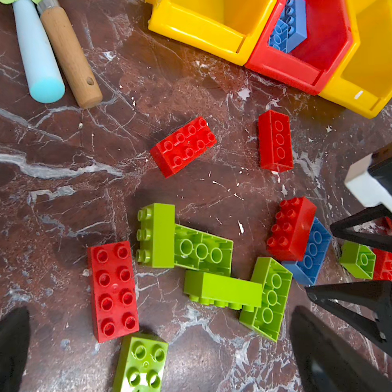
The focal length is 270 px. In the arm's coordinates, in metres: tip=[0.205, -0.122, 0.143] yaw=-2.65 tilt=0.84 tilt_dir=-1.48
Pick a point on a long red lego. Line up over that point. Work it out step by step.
Long red lego: pixel (113, 292)
Going straight down, the gripper lands at: (90, 289)
Error right in the image ≈ 0.016 m
Error up in the image ≈ -0.002 m
Image right, in the arm's axes = (cos(yaw), sin(yaw)) = (cos(-2.65), sin(-2.65)) = (-0.882, -0.472)
Image up, in the arm's axes = (-sin(yaw), cos(yaw)) = (0.472, -0.882)
Move = error right * image right + error up * image up = 0.016 * (-0.882, -0.472) + (-0.002) * (0.472, -0.882) = (-0.015, -0.006) m
New position = tip + move = (0.205, -0.122) + (-0.015, -0.006) = (0.190, -0.128) m
Distance to move = sqrt((-0.015)^2 + (-0.006)^2) = 0.016 m
Lined up before the move (within 0.02 m)? 0.016 < 0.02, so yes
